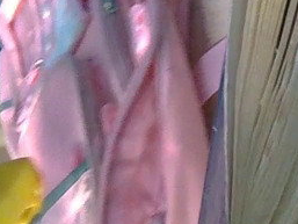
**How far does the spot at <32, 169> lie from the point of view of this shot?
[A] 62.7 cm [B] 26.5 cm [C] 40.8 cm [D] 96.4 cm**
B

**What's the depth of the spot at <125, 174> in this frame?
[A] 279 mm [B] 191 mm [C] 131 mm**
A

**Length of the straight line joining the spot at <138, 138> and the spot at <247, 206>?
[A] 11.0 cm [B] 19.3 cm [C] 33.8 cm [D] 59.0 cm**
B

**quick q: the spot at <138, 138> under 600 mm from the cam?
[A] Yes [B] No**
A

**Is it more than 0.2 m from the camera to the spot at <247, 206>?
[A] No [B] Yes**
A

